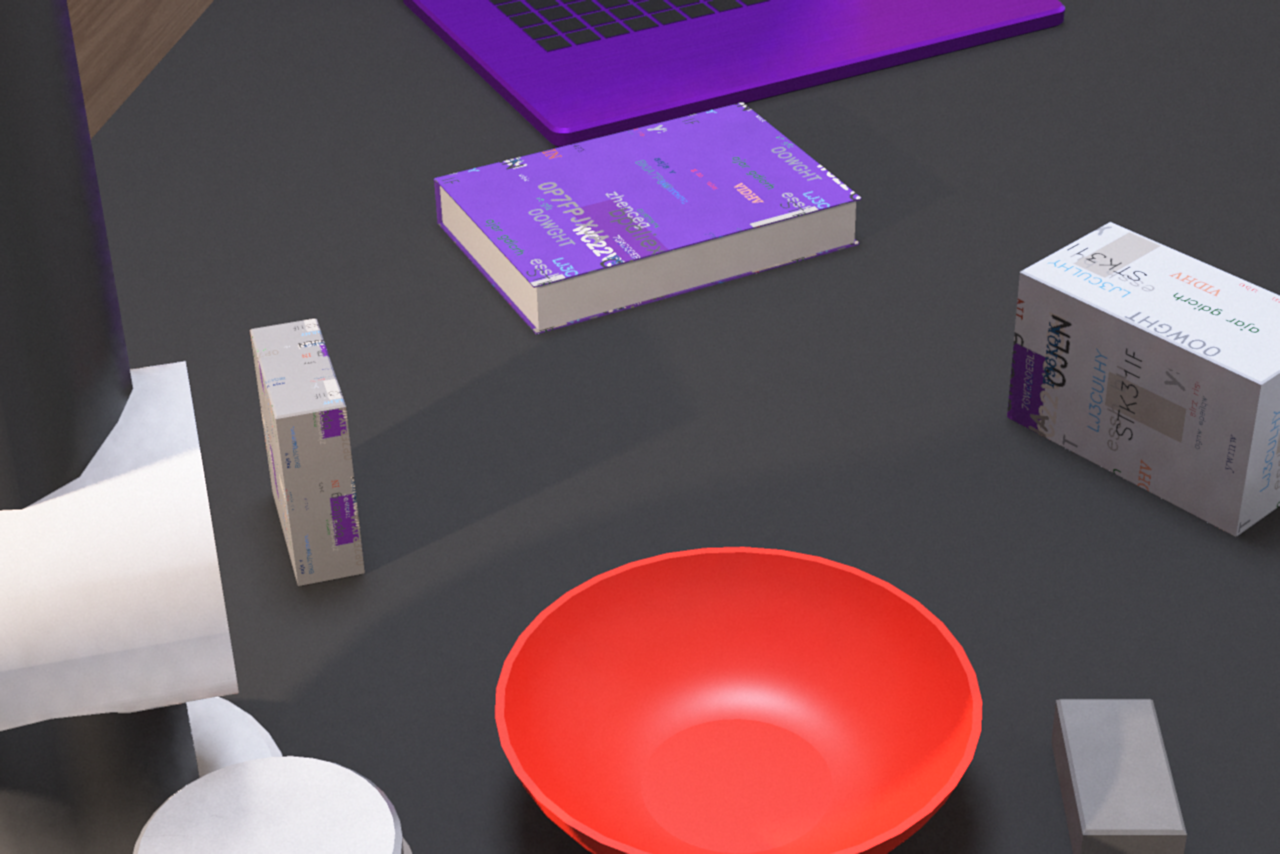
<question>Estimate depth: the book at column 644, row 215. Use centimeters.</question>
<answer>Around 109.2 centimeters.</answer>
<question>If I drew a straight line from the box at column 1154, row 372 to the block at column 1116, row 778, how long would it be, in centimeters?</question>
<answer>About 20.9 centimeters.</answer>
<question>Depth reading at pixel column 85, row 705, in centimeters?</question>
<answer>Close to 66.3 centimeters.</answer>
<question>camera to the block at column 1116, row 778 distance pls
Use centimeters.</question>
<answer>Roughly 76.5 centimeters.</answer>
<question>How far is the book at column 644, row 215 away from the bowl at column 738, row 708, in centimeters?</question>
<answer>Approximately 34.1 centimeters.</answer>
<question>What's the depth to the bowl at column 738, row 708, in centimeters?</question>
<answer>82.5 centimeters from the camera.</answer>
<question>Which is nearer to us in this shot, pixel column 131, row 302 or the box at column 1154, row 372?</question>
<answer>It looks like the box at column 1154, row 372 is nearer.</answer>
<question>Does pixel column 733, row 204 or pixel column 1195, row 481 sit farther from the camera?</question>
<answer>The more distant is pixel column 733, row 204.</answer>
